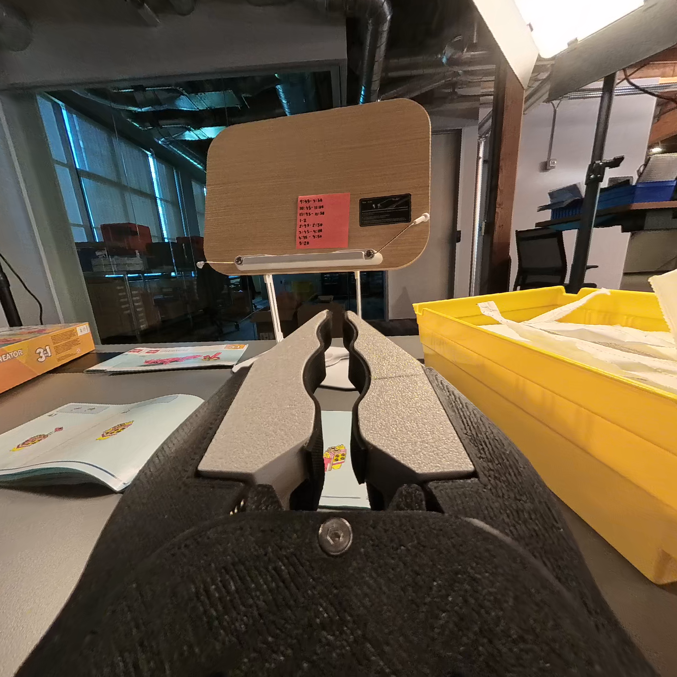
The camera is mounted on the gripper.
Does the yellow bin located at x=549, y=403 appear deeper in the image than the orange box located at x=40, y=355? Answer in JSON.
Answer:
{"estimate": false}
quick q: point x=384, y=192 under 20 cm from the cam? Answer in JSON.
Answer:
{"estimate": false}
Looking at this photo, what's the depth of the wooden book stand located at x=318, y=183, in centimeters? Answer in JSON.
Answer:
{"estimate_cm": 41.3}
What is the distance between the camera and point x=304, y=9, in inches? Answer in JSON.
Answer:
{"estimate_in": 86.5}
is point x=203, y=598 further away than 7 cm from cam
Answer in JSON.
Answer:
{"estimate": false}
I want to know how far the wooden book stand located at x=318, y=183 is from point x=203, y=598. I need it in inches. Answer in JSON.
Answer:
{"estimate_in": 17.9}
